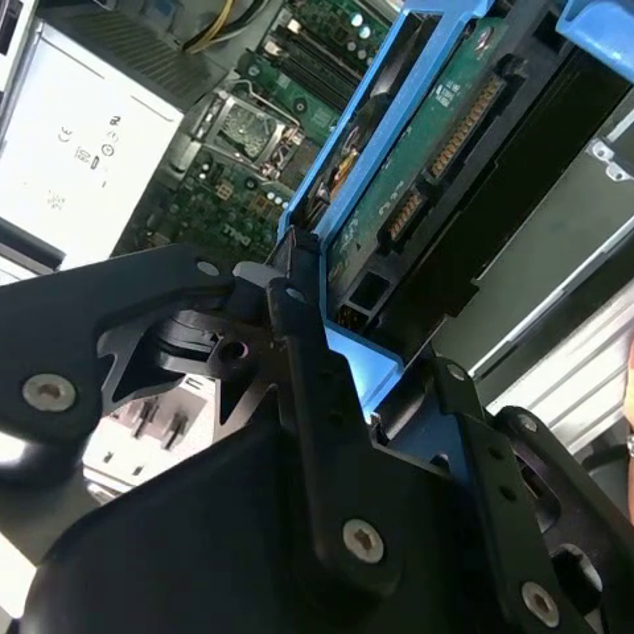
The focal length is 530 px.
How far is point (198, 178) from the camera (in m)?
0.433
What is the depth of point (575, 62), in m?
0.101
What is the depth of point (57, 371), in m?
0.070
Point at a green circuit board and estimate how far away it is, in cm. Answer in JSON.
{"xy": [390, 190], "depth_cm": 12.9}
